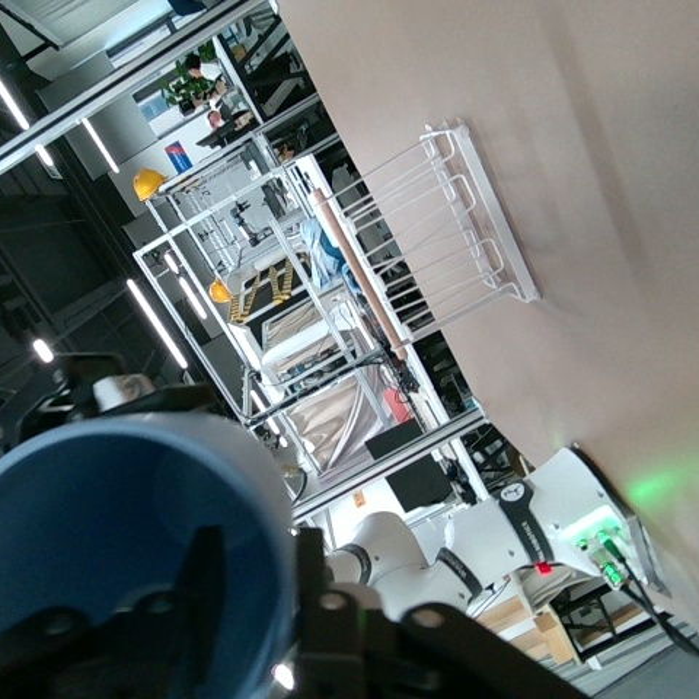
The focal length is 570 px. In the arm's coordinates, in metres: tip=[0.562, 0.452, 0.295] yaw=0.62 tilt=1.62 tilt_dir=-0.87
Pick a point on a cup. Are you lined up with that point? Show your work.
Cup: pixel (102, 554)
Going straight down, the gripper lands at: (257, 556)
Gap right in the picture ~ -0.016 m
Gap up in the picture ~ -0.019 m
Picture right, in the arm's axes = (cos(yaw), sin(yaw)) = (cos(0.62), sin(0.62)) = (0.814, 0.581)
Picture up, in the arm's axes = (-sin(yaw), cos(yaw)) = (-0.581, 0.814)
Move = gap right * picture right + gap up * picture up = -0.016 * (0.814, 0.581) + (-0.019) * (-0.581, 0.814) = (-0.002, -0.025) m
Goal = tip + move = (0.562, 0.452) + (-0.002, -0.025) = (0.560, 0.427) m
Length of the move = sqrt((-0.002)**2 + (-0.025)**2) = 0.025 m
Lined up (within 0.02 m)? 0.025 >= 0.02, so no
